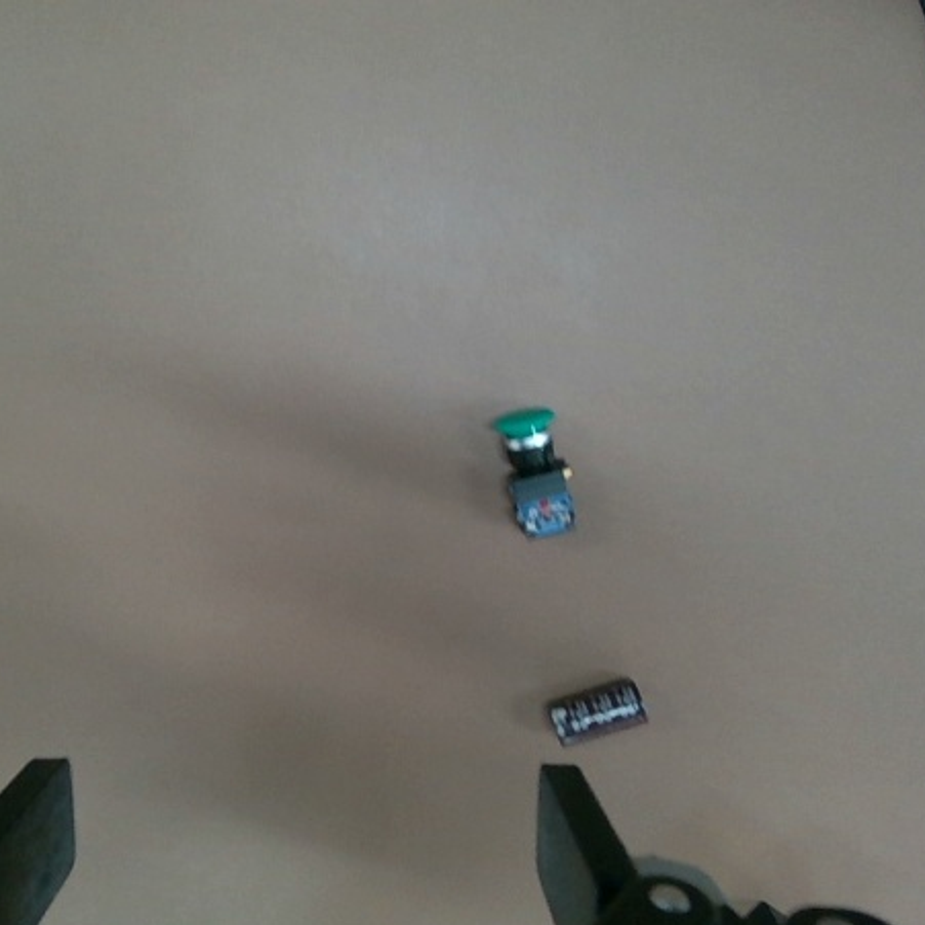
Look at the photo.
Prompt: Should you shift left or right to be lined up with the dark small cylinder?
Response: right

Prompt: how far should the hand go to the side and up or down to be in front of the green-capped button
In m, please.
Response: 0.121 to the right and 0.031 up

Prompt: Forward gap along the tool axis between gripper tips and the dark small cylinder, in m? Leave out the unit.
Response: 0.357

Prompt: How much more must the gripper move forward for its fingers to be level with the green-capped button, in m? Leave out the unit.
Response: 0.342

